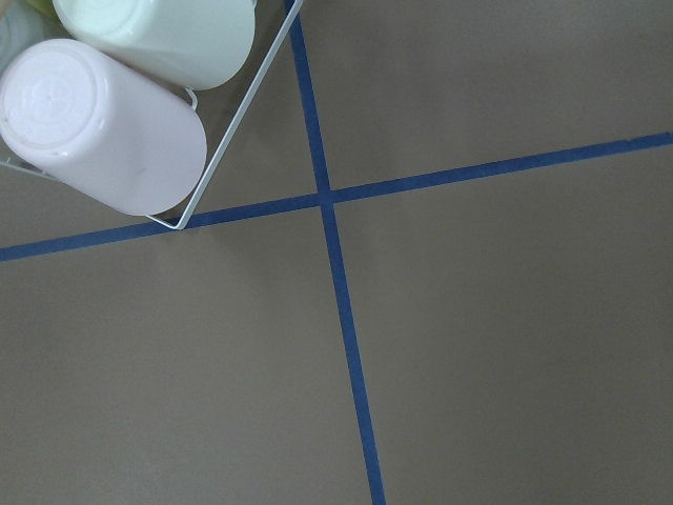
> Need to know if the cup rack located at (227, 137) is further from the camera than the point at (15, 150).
Yes
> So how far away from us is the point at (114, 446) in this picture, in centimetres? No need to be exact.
Roughly 37 centimetres from the viewpoint.
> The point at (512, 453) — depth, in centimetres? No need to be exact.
The point at (512, 453) sits about 37 centimetres away.
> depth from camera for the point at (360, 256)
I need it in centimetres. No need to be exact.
Depth: 37 centimetres.
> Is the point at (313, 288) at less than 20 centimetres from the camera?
No
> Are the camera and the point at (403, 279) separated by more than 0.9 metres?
No
